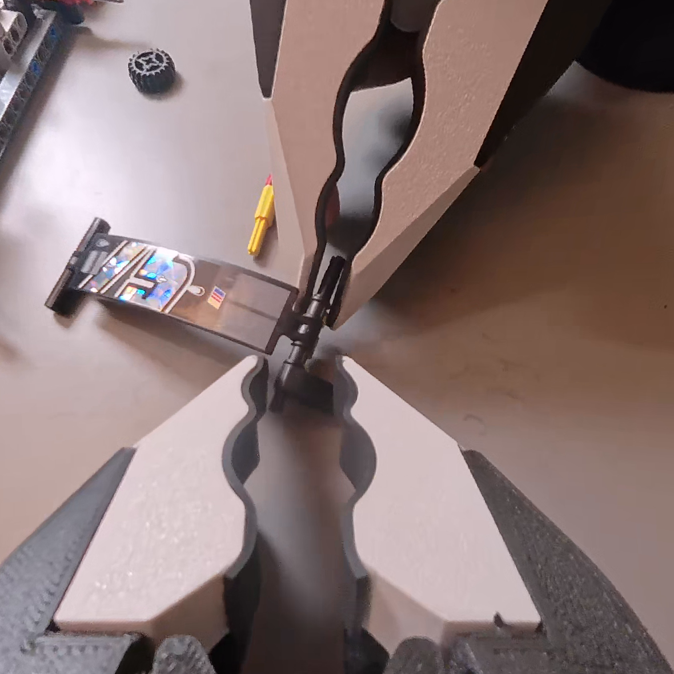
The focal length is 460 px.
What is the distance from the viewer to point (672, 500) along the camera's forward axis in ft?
0.50

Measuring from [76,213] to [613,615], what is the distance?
217 mm

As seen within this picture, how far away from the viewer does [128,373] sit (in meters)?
0.16

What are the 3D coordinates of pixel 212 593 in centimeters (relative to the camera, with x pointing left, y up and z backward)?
(1.8, -3.8, -6.2)

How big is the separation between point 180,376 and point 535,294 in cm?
13.9

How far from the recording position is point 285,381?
0.470ft

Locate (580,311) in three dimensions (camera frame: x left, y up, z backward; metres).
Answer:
(-0.091, 0.008, -0.186)

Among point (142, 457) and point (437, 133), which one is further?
point (437, 133)

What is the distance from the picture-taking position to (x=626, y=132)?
0.23 metres

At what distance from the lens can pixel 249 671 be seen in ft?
0.39

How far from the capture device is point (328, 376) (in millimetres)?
166

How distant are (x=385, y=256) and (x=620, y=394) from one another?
9.9 centimetres

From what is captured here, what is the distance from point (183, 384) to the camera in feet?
0.53

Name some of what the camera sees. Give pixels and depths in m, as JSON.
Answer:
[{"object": "yellow pin", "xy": [261, 224], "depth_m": 0.189}, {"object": "small black toothed wheel", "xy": [151, 65], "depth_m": 0.226}, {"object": "thin black axle", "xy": [308, 319], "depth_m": 0.149}, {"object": "small black connector", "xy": [303, 390], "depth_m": 0.152}, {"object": "black curved panel", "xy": [169, 283], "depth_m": 0.152}]

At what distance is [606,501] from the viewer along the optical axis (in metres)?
0.15

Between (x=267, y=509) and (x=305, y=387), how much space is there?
42 millimetres
